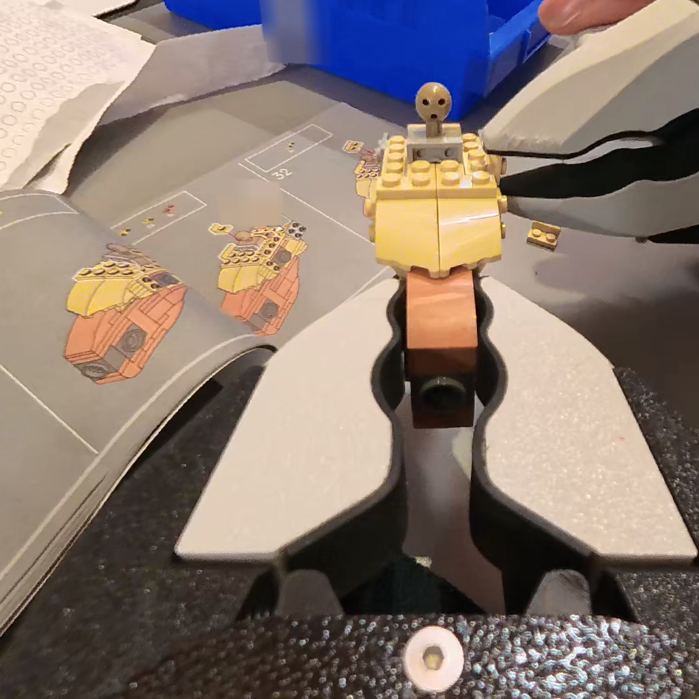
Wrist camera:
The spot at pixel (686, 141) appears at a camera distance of 12.6 cm.
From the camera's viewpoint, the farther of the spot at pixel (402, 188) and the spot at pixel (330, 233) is the spot at pixel (330, 233).
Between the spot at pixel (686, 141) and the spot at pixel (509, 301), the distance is 8.3 cm.
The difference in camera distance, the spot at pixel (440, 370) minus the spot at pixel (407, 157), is -2.4 cm.
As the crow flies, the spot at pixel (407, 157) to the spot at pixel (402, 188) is 1.9 cm.
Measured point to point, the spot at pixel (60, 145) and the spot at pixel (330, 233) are 14.7 cm apart.
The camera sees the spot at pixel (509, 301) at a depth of 10.8 cm.
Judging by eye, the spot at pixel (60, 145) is 28.3 cm from the camera.
